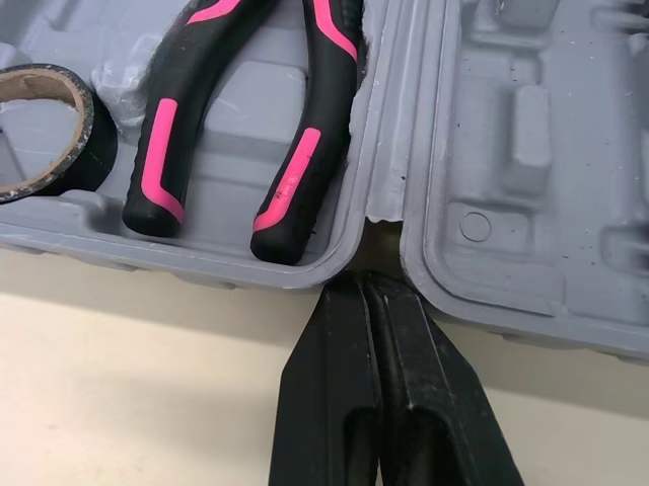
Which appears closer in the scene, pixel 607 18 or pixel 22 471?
pixel 22 471

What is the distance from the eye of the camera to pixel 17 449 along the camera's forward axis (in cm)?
8.8

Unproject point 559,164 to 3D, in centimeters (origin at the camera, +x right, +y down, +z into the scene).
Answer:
(5.8, -2.0, 9.9)

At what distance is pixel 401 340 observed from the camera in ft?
0.229

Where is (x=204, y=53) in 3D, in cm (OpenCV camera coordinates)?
(-3.3, -5.1, 10.5)

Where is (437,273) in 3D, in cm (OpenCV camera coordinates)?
(2.2, 0.6, 7.8)

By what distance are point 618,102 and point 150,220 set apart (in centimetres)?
12.2

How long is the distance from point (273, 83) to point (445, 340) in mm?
83

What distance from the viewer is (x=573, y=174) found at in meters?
0.098

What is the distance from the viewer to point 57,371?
0.093 metres

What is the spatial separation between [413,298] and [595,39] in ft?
0.306

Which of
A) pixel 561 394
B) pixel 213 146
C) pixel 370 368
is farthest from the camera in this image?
pixel 213 146

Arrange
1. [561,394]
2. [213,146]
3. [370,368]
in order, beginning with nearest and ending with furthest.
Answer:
1. [370,368]
2. [561,394]
3. [213,146]

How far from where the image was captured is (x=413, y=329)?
74 mm

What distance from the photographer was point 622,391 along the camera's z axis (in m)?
0.086

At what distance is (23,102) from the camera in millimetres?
109

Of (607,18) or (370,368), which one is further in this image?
(607,18)

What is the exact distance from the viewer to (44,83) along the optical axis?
108mm

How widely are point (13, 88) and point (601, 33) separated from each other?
0.164 m

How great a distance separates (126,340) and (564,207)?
0.361ft

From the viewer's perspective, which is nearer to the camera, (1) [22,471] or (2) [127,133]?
(1) [22,471]

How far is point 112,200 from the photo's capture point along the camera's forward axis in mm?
100

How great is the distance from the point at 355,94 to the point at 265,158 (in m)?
0.028
